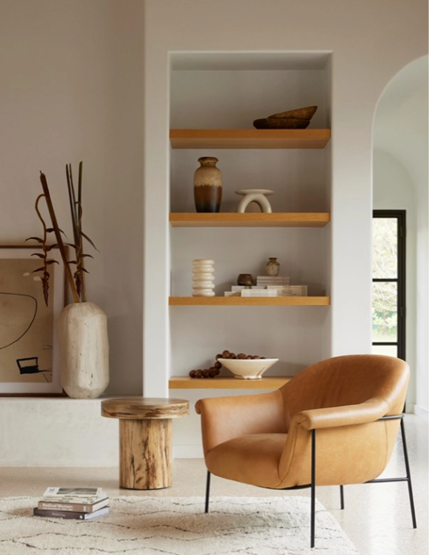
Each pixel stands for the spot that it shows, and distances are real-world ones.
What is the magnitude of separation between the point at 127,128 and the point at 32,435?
2238mm

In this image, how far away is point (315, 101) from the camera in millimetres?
5789

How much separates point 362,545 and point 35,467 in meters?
2.58

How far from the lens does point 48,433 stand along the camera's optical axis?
532 centimetres

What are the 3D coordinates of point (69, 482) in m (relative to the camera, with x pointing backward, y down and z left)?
(-4.81, 1.21, 0.85)

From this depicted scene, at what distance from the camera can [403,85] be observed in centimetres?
611

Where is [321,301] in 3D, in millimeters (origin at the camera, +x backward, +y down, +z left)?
(-5363, 156, -706)

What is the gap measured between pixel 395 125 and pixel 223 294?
283 cm

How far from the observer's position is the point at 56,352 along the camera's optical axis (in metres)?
5.70

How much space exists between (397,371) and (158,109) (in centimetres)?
259

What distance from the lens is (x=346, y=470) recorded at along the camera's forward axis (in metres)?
3.45

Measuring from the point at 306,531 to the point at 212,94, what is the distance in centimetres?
329

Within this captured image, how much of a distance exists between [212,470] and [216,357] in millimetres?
1946

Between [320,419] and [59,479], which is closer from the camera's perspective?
[320,419]

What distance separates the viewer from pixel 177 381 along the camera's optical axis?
534cm

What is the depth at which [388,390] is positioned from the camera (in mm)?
3609

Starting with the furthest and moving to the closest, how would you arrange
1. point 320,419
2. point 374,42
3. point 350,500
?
point 374,42 > point 350,500 > point 320,419

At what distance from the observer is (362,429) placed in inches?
137

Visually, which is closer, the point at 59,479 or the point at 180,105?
the point at 59,479

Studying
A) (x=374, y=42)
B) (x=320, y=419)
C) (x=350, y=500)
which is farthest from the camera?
(x=374, y=42)

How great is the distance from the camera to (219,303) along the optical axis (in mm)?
5348

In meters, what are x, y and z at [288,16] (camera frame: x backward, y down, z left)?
(-5.41, -1.73, -0.49)

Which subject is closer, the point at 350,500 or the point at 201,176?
the point at 350,500
